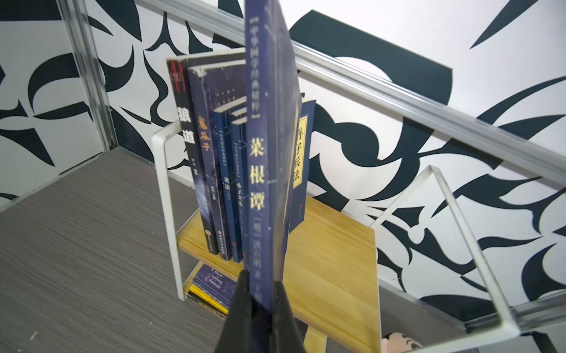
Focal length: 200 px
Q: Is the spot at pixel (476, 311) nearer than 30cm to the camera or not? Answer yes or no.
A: No.
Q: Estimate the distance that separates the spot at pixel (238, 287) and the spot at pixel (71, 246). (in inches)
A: Around 20.3in.
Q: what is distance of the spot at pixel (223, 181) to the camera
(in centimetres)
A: 19.9cm.
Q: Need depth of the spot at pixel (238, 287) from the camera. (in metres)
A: Close to 0.077m.
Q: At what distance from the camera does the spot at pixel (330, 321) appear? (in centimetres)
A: It's roughly 24.6cm from the lens.
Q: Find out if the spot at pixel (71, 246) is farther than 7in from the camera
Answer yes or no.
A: Yes.
